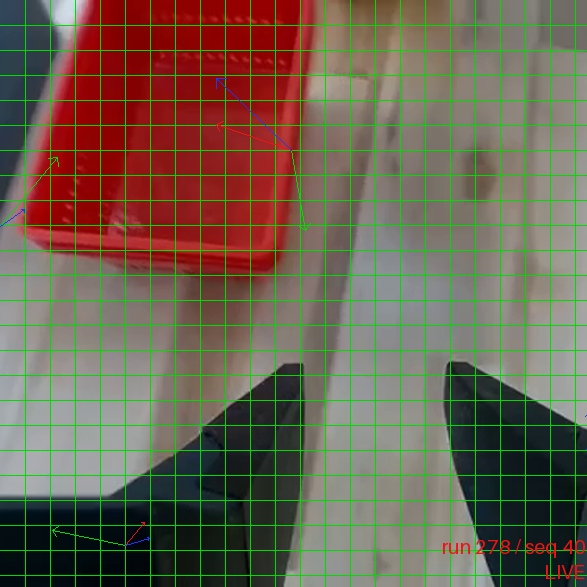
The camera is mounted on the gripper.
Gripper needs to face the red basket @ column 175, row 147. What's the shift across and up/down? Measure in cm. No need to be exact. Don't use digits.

Left by ten centimetres and up by three centimetres

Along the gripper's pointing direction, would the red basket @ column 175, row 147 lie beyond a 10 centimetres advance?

Yes

